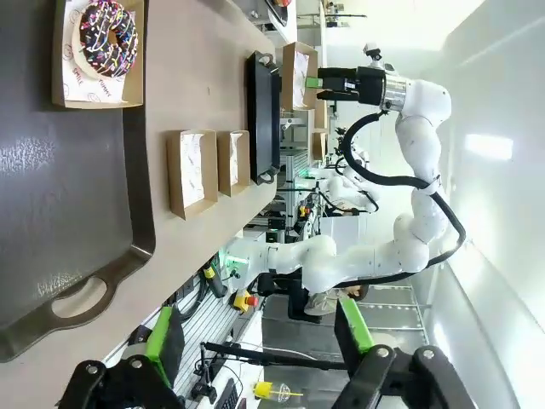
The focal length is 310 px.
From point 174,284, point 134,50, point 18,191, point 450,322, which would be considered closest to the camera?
point 18,191

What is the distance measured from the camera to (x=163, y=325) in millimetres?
112

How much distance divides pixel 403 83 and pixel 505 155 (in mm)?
2461

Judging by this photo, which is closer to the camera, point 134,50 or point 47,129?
point 47,129

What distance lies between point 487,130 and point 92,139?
3424 mm

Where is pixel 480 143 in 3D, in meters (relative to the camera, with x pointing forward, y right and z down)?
(2.764, 2.279, -0.711)

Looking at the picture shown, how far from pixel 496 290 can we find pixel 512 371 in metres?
0.831

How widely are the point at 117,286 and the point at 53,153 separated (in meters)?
0.172

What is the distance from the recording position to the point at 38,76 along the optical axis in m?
0.217

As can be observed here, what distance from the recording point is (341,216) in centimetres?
287.7

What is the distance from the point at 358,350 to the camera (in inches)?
3.85

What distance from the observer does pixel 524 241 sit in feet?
6.208

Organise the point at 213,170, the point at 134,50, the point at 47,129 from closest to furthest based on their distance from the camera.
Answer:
1. the point at 47,129
2. the point at 134,50
3. the point at 213,170

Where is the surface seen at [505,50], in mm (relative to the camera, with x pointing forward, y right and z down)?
(1980, 2174, -1469)

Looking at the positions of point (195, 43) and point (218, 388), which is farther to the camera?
point (218, 388)

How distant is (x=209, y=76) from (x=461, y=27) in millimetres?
3909

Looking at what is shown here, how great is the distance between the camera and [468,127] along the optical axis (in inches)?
120.02

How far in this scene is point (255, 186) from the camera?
0.933 metres

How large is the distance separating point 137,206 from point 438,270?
14.664ft

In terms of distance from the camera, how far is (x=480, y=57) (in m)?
2.508

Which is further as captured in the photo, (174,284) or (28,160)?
(174,284)

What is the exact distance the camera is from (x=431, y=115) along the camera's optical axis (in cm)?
64.2

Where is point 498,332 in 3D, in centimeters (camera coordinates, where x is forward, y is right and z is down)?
(206.5, 203.9, 111.2)
